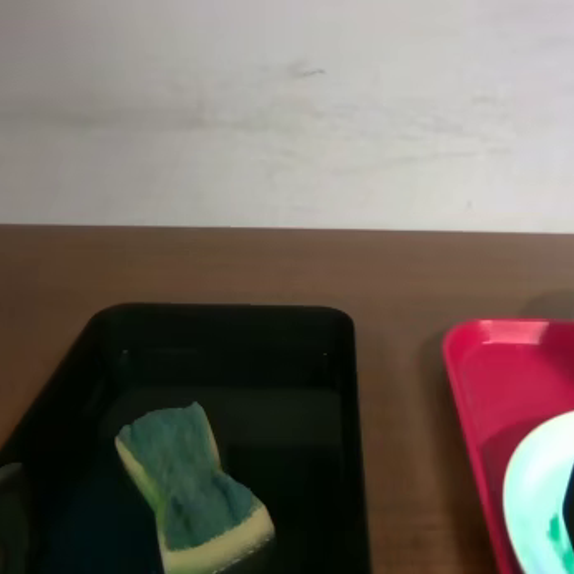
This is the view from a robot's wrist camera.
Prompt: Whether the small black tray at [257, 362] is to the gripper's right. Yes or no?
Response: no

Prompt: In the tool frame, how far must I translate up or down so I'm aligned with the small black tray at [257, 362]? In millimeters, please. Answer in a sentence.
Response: The up/down move of the end effector in its own frame that lines it up with the small black tray at [257, 362] is 145 millimeters down.

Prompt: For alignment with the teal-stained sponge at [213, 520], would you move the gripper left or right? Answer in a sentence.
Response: Relative to my fingers, the teal-stained sponge at [213, 520] is on my left.

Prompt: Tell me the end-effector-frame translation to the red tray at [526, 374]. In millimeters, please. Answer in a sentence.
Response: The TCP reaches the red tray at [526, 374] after a tool-frame translation of 160 millimeters to the right, 147 millimeters down and 256 millimeters forward.

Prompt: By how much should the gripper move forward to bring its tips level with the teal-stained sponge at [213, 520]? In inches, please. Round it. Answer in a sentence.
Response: Depth-wise, along the approach, the teal-stained sponge at [213, 520] lies in front of the fingers by 4 inches.

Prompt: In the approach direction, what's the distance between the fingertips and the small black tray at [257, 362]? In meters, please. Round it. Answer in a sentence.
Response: In the gripper's forward direction, the gap from the tips to the small black tray at [257, 362] measures 0.27 meters.

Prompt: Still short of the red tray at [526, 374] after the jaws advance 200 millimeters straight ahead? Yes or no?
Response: yes

